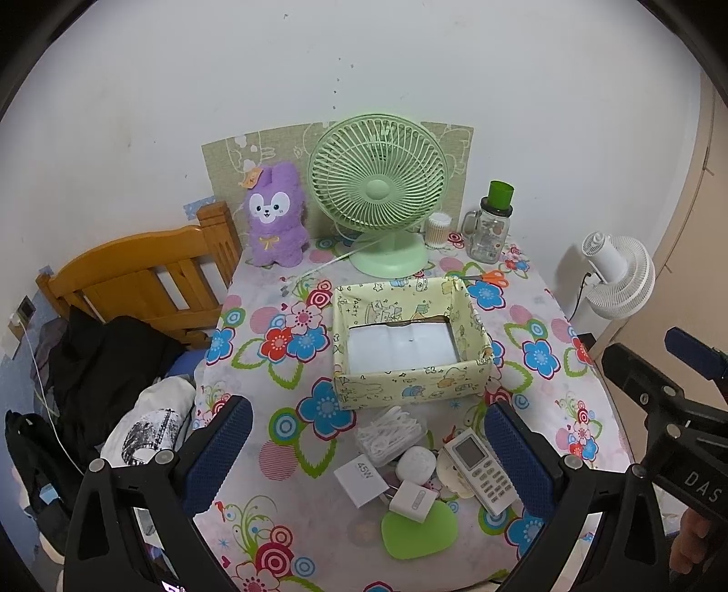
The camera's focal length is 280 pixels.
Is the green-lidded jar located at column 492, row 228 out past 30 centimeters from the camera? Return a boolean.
True
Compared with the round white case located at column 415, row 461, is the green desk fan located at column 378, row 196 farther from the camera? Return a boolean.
True
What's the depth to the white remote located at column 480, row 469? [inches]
11.4 inches.
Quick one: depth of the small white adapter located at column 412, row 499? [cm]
27.1 centimeters.
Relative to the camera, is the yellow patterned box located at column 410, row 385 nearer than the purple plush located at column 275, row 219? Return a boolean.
True
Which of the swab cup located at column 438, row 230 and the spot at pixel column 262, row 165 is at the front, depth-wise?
The spot at pixel column 262, row 165.
